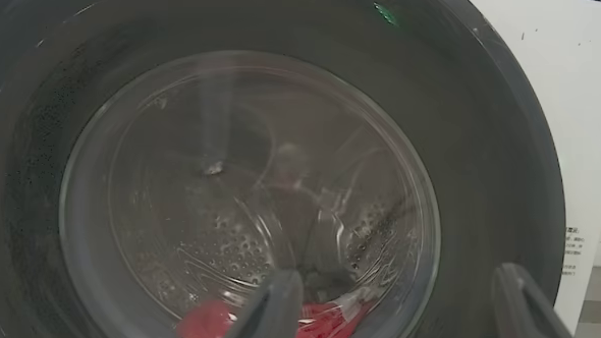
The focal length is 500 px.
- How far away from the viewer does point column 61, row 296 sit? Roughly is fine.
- 42 centimetres.
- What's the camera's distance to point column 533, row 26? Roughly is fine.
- 35 centimetres.
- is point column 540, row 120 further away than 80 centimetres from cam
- No.
